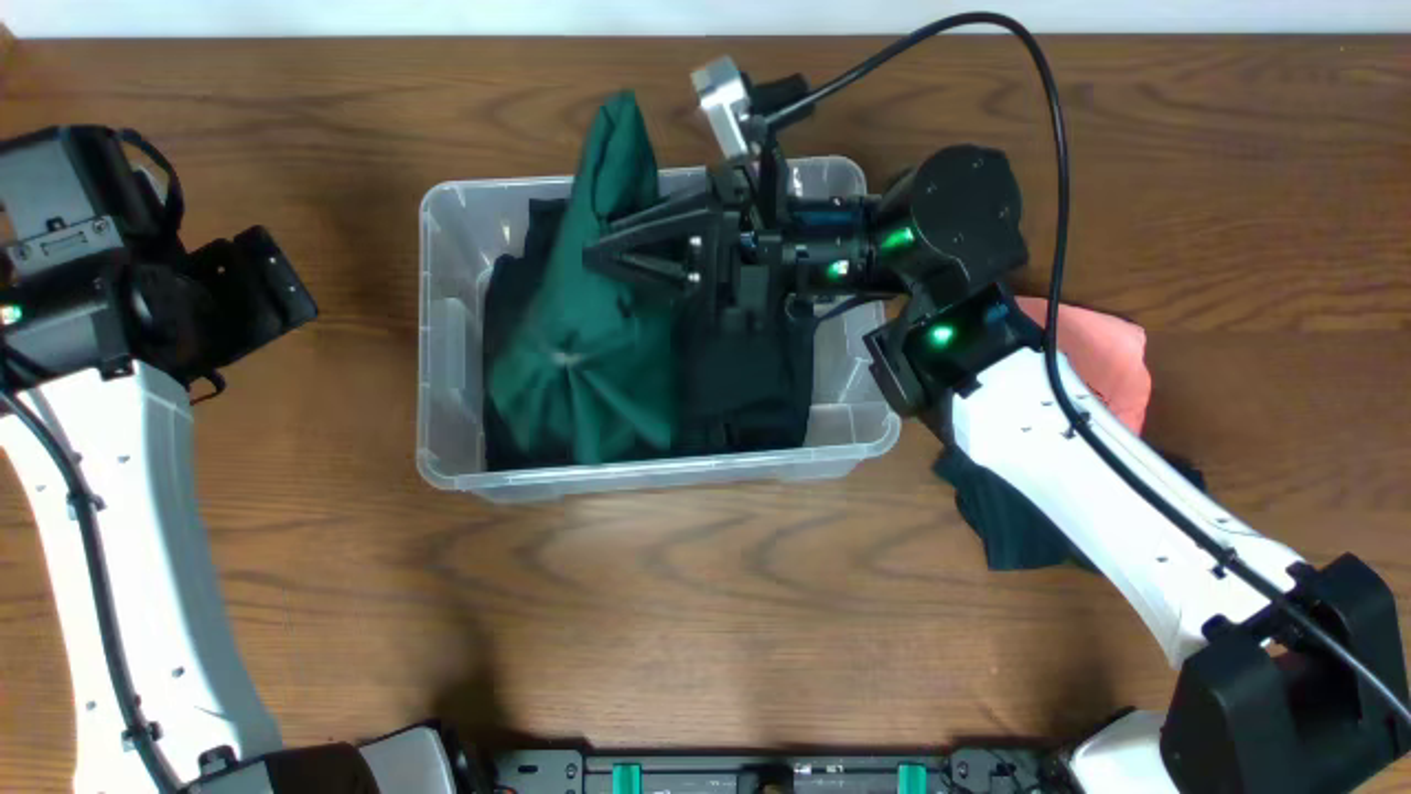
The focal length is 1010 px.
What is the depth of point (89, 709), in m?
0.391
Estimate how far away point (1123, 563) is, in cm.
47.5
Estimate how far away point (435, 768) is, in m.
0.668
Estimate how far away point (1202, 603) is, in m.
0.432
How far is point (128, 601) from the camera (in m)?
0.401
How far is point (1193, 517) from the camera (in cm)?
45.9
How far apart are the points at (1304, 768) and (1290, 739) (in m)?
0.020
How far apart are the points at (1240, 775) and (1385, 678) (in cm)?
7.6
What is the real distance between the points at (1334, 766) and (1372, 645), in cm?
6.1
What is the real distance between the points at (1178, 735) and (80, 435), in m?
0.498
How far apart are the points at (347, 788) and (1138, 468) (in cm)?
39.7
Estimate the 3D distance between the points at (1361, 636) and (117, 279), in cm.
55.3
